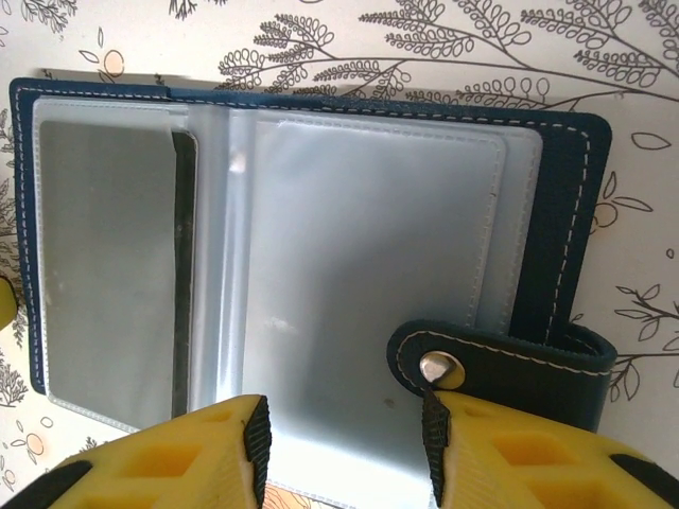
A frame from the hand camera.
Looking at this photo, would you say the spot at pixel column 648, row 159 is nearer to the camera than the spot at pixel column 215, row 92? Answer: Yes
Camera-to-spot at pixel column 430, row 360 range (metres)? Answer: About 0.083 metres
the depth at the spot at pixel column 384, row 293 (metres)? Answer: About 0.094 metres
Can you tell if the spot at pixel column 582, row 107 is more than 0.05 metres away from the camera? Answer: Yes
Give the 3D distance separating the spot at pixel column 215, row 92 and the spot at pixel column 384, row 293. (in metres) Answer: About 0.066 metres
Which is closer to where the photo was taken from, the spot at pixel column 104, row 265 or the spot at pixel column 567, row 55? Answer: The spot at pixel column 567, row 55
